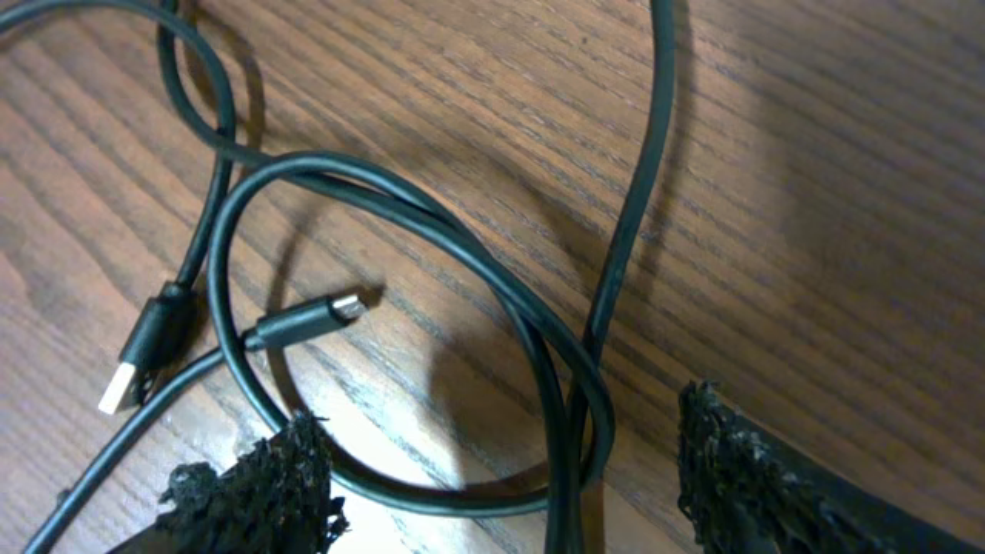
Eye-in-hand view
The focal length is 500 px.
**Question:** How far off is the small plug at pixel [156, 345] from the hand's fingertips? Answer in centimetres.
**Answer:** about 9.5 cm

